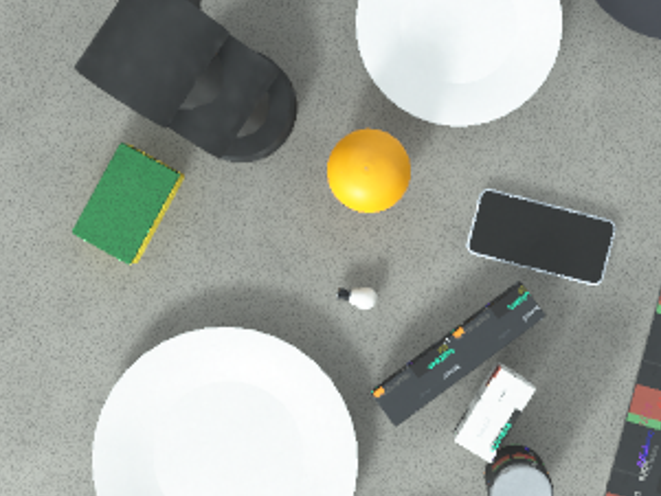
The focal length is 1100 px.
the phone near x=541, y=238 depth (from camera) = 43.8 inches
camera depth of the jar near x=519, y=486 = 40.6 inches
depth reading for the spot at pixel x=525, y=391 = 42.2 inches
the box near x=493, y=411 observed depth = 42.3 inches
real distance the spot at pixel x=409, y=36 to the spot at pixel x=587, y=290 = 12.5 inches
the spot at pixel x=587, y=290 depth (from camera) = 44.0 inches
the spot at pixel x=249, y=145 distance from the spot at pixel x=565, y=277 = 13.6 inches
